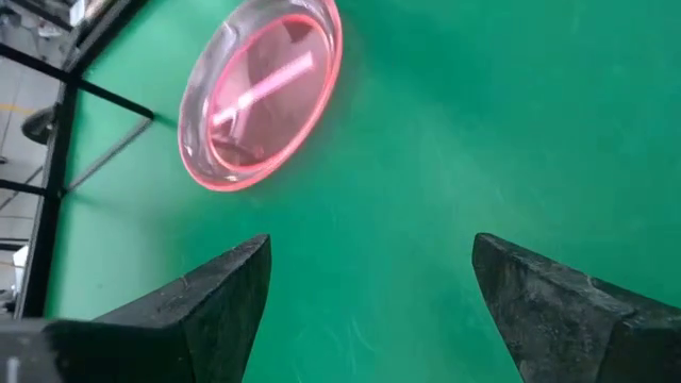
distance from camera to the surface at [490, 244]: 9.8 centimetres
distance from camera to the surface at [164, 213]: 28.4 centimetres
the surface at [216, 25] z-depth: 32.1 centimetres
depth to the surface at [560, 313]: 7.1 centimetres
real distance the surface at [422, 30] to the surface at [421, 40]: 0.7 centimetres
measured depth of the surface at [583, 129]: 13.2 centimetres
